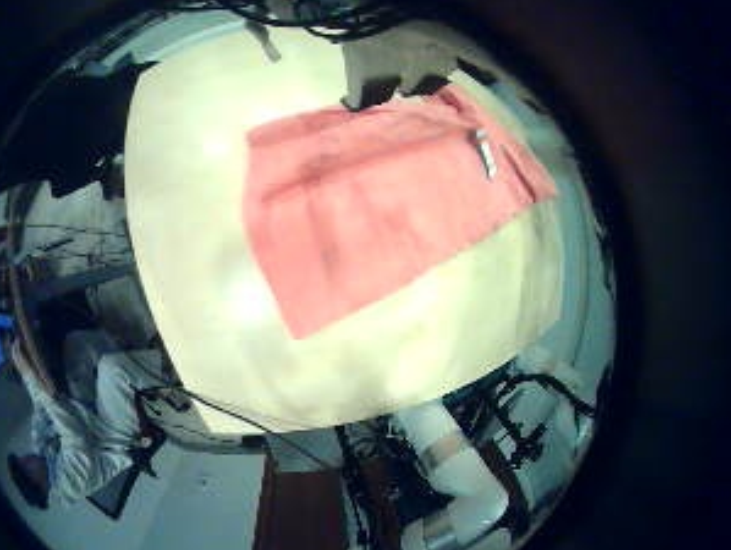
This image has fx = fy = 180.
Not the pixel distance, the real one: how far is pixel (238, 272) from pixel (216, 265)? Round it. 0.03 metres
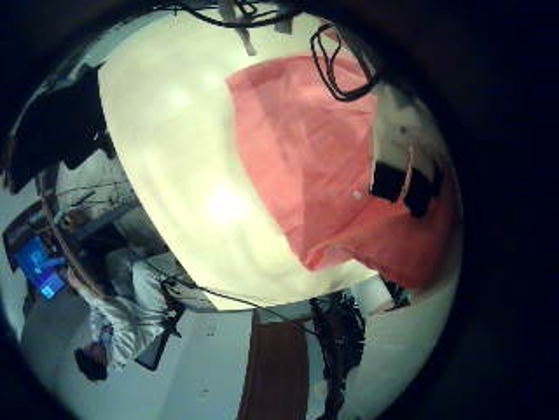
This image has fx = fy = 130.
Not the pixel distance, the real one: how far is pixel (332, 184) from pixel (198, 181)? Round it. 0.18 metres
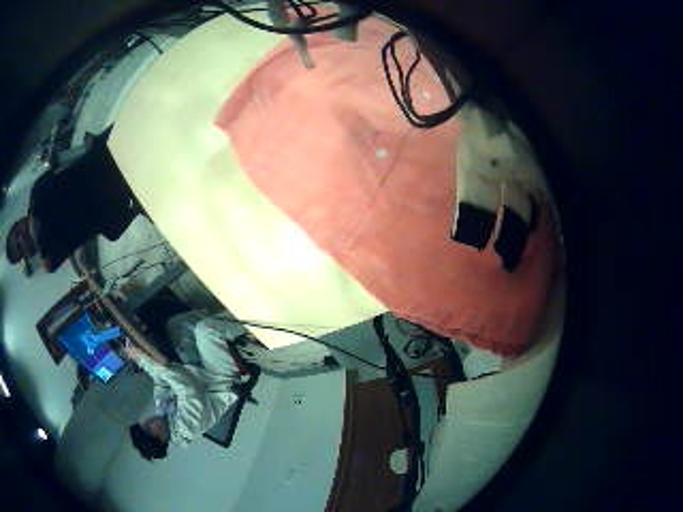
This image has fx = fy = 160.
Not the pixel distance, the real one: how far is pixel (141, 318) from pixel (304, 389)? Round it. 1.99 metres
